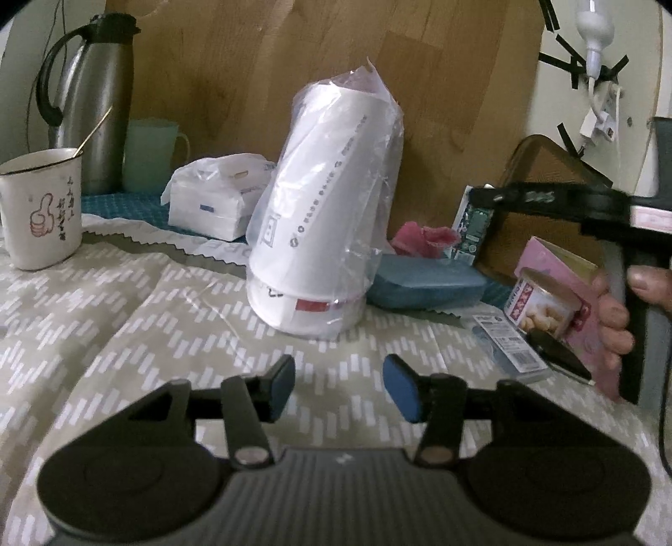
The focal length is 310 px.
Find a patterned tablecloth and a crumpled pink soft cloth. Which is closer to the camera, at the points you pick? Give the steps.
Patterned tablecloth: pixel (125, 336), depth ~ 14.7 cm
Crumpled pink soft cloth: pixel (424, 238), depth ~ 30.7 cm
Depths: 14.7 < 30.7
Answer: patterned tablecloth
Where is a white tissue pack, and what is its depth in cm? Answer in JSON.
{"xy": [219, 197], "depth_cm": 26.6}
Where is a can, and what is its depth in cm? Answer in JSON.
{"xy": [542, 308], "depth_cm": 27.3}
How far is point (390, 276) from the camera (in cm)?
24.2
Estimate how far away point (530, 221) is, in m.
0.481
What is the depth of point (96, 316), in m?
0.142
